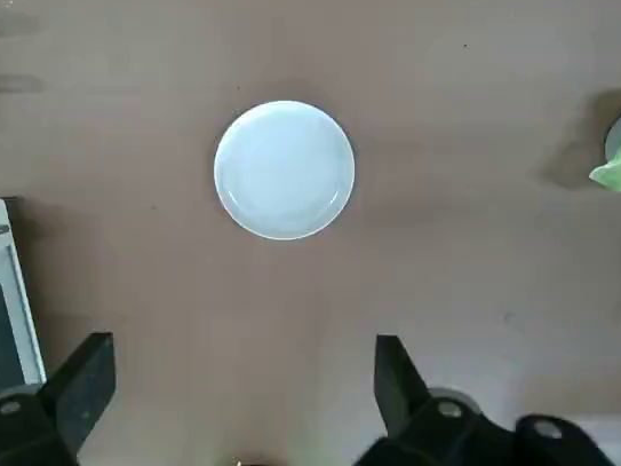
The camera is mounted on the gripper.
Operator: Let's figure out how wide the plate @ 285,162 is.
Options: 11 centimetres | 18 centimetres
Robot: 18 centimetres
